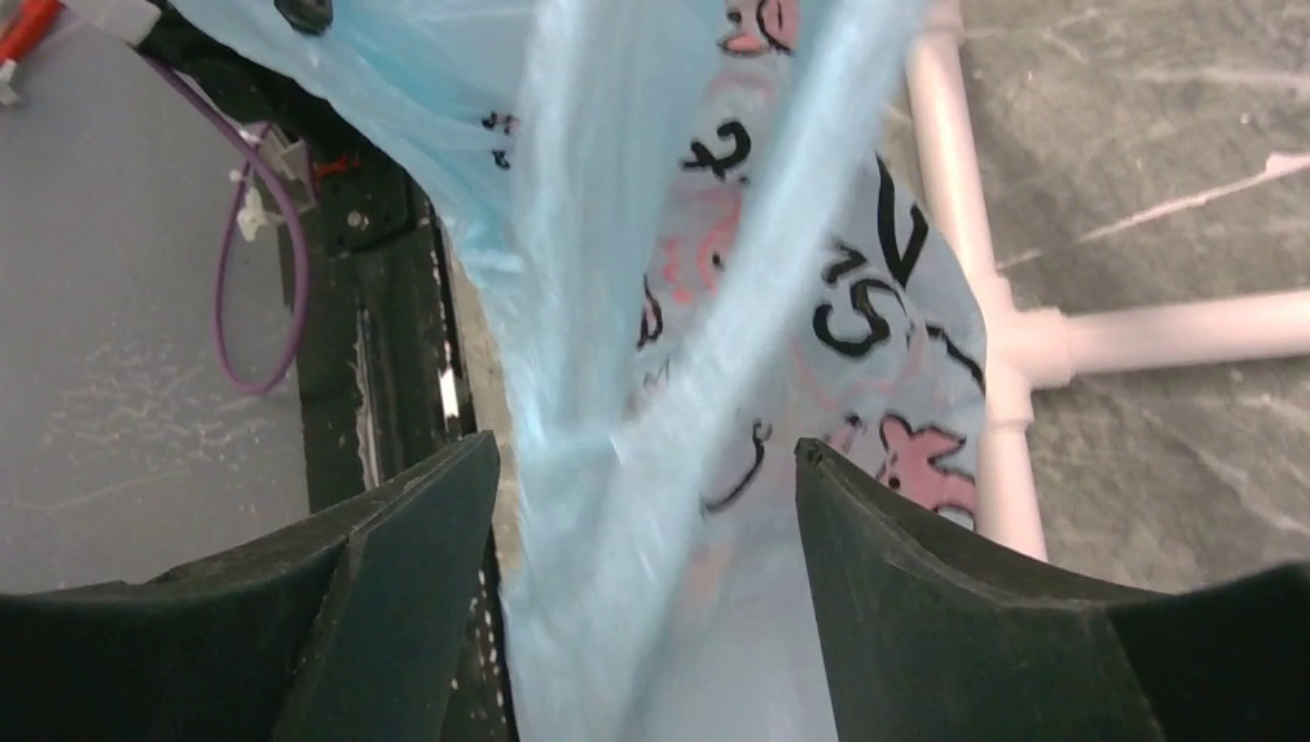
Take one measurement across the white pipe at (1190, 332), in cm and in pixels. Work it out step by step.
True size ≈ 2.4 cm
Edges: (1188, 305), (1193, 363)
Apparent size = sqrt((1193 - 1188)^2 + (363 - 305)^2) = 58 px
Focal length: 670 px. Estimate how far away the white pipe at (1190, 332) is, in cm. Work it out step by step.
Distance = focal length * true size / apparent size = 670 * 2.4 / 58 = 27.7 cm
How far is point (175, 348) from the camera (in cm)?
49.5
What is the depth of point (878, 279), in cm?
19.9
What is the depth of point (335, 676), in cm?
8.0
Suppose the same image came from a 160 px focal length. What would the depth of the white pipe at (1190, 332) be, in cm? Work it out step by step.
Distance = focal length * true size / apparent size = 160 * 2.4 / 58 = 6.6 cm
